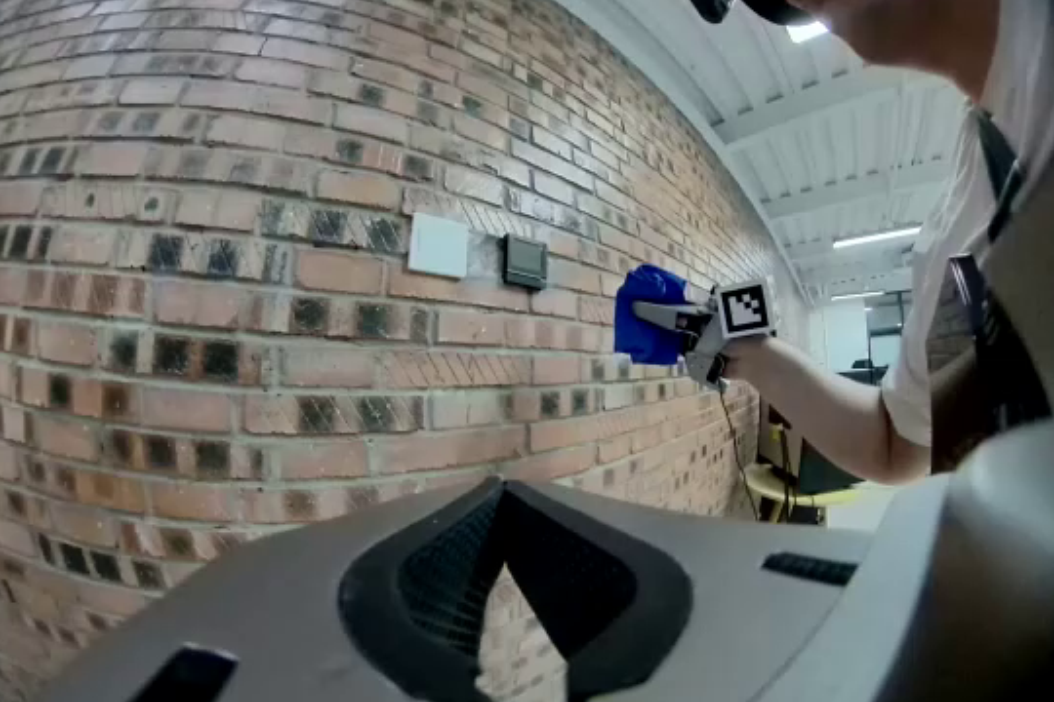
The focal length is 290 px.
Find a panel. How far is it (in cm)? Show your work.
Location: (527, 260)
Endpoints: (524, 238), (524, 289)
Size in the image = 289 - 238 = 51 px
True size ~ 9.0 cm
Distance from the camera = focal length * true size / size in the image = 290 * 9.0 / 51 = 51.2 cm
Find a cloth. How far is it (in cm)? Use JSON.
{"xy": [647, 344], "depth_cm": 38.5}
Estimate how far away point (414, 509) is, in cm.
8.5
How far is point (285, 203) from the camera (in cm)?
31.6
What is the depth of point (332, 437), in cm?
33.5
